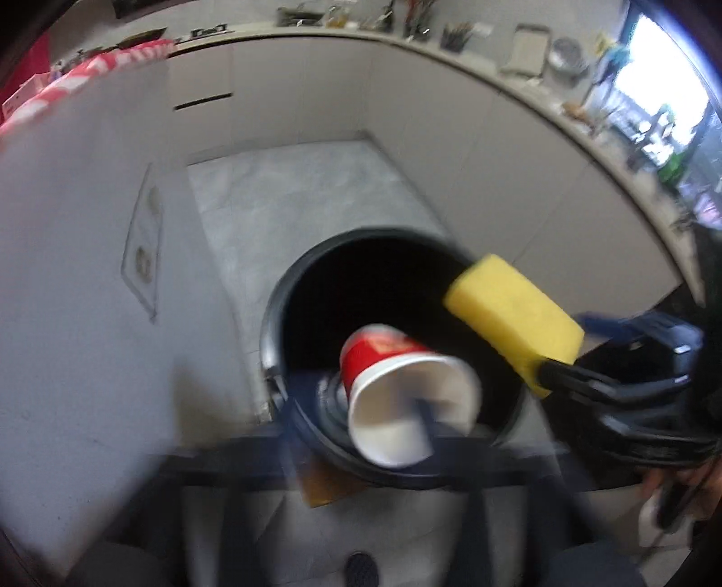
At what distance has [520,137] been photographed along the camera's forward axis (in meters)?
0.68

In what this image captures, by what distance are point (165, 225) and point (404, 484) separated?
39.4 cm

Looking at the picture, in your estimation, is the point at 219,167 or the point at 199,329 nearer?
the point at 199,329

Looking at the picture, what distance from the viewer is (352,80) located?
123.6cm

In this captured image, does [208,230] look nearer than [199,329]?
No

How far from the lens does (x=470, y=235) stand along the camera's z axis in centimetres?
112.2

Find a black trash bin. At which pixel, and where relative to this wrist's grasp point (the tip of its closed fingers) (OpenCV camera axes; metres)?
(289, 307), offset (-0.052, -0.035, 0.091)

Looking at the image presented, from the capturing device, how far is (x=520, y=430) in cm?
83.8

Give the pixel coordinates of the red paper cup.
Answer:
(397,393)

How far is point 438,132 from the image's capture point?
1.05m

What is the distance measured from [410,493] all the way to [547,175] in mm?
1108

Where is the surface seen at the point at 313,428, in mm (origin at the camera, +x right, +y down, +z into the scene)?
(-26, 80, 169)

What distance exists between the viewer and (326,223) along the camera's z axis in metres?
1.20

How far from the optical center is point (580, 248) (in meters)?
0.63

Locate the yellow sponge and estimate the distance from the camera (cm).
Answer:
[510, 316], 14.9 cm

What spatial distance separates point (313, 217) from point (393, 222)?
0.38 meters

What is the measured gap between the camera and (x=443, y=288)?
0.31 m

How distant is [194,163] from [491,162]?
1619mm

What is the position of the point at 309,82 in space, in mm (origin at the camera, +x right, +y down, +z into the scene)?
(-247, -1280, 1173)

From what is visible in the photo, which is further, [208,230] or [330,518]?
[208,230]
